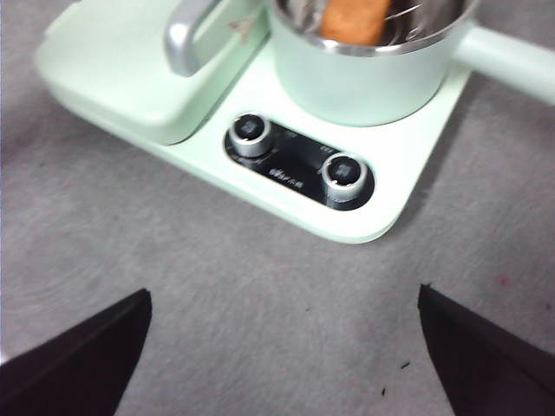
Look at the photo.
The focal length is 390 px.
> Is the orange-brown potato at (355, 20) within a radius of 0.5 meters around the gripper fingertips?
Yep
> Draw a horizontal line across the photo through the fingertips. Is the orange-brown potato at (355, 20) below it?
Nope
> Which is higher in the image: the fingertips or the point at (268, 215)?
The point at (268, 215)
